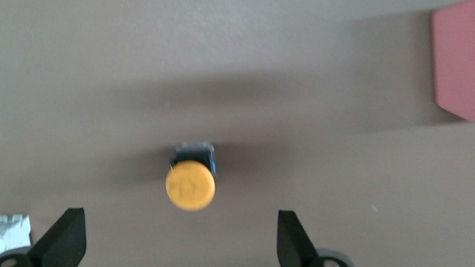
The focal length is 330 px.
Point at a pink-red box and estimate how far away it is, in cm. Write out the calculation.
Position in the image: (454, 61)
Edges: (452, 5), (452, 113)
Apparent span = 113 - 5 = 108 px
Physical span: about 9.6 cm
Distance = focal length * physical span / apparent span = 330 * 9.6 / 108 = 29.3 cm
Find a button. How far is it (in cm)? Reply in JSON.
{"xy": [190, 185], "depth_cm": 26.1}
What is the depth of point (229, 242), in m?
0.351
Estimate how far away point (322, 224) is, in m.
0.343
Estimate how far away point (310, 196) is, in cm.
33.9
